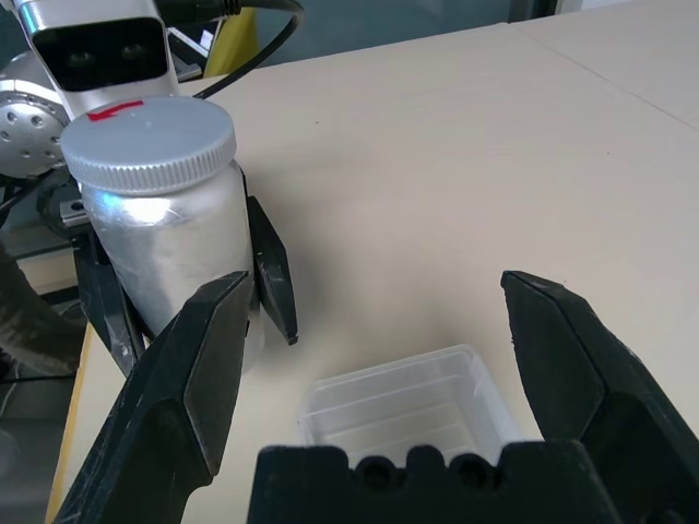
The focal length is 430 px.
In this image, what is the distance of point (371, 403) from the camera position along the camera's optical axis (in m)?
0.233

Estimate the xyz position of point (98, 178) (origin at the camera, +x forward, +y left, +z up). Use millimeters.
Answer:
(120, 68, 23)

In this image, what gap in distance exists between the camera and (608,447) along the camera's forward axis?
0.078 meters

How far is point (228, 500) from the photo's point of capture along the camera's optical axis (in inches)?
8.57

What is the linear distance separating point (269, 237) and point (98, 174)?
8.3 cm

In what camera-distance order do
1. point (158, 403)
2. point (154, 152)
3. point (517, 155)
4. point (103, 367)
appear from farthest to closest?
point (517, 155), point (103, 367), point (154, 152), point (158, 403)

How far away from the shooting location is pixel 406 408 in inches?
9.27

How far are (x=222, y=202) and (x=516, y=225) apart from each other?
261 mm

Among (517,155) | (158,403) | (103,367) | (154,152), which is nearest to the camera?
(158,403)

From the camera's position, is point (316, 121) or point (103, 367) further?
point (316, 121)

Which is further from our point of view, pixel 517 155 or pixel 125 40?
pixel 517 155

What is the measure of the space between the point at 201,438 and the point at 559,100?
1.704 feet

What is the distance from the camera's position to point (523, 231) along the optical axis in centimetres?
32.8

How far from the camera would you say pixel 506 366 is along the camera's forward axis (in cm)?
24.9

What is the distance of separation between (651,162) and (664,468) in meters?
0.393

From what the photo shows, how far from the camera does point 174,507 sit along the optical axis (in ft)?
0.248

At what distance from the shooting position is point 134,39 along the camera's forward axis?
0.476 ft

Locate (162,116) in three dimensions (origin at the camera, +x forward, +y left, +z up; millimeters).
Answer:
(137, 58, 46)

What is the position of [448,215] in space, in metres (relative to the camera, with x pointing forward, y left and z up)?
(0.352, -0.086, 0.037)

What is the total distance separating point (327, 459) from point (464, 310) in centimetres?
23.5

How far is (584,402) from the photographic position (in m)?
0.081

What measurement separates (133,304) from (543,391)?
14.4 centimetres

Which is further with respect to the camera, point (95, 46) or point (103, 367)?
point (103, 367)
